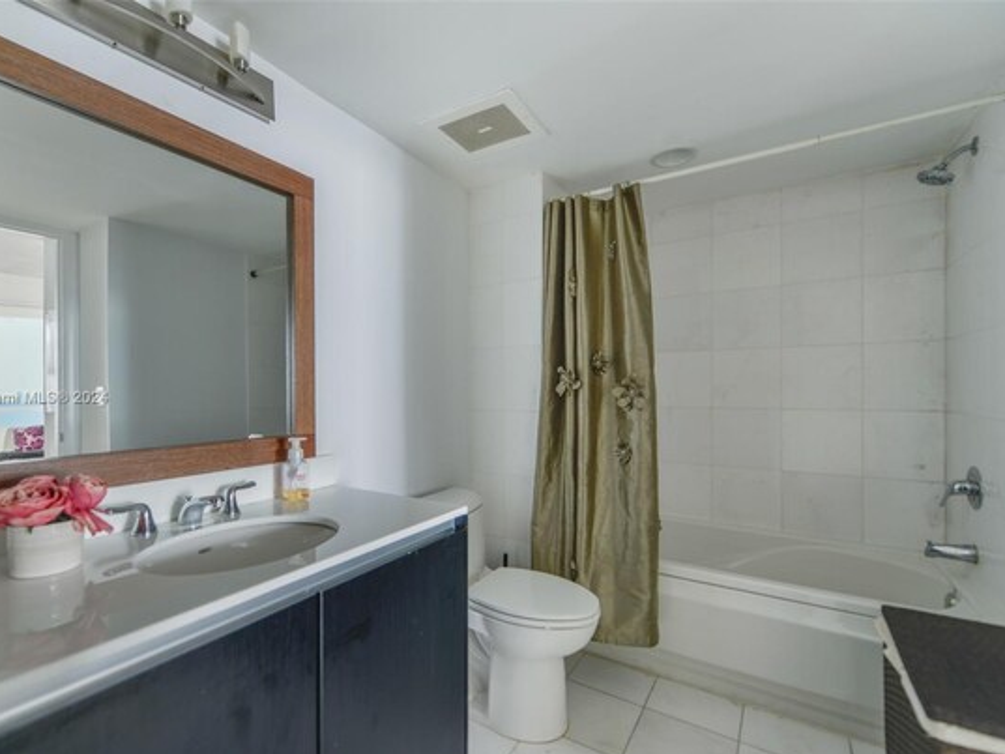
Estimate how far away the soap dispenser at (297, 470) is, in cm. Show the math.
Edges: (294, 436), (296, 504)
True size ≈ 20.3 cm
Apparent size = sqrt((296 - 294)^2 + (504 - 436)^2) = 68 px
Focal length ≈ 450 px
Distance = focal length * true size / apparent size = 450 * 20.3 / 68 = 134.3 cm
